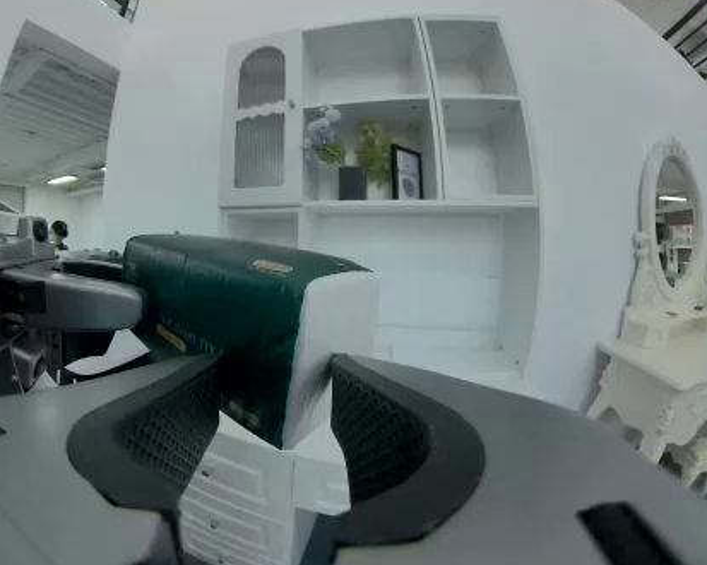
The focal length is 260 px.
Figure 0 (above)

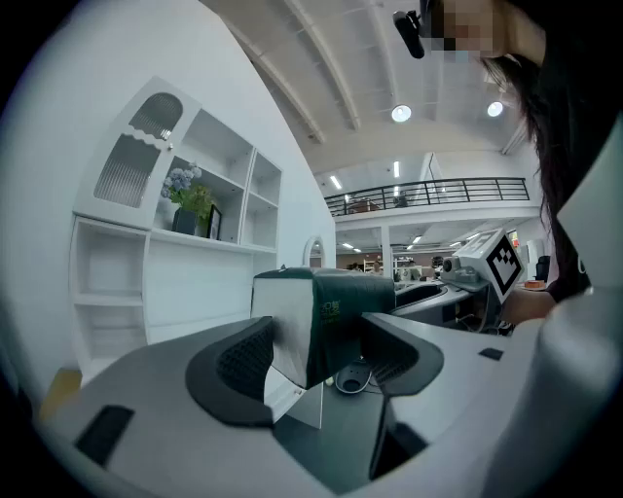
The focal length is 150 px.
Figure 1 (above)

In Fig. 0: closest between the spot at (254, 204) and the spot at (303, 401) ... The spot at (303, 401).
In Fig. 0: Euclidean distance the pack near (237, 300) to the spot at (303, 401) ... 0.051 meters.
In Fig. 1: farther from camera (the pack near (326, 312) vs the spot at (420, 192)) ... The spot at (420, 192).
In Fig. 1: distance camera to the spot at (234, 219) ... 0.746 meters.
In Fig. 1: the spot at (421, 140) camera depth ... 3.762 meters.
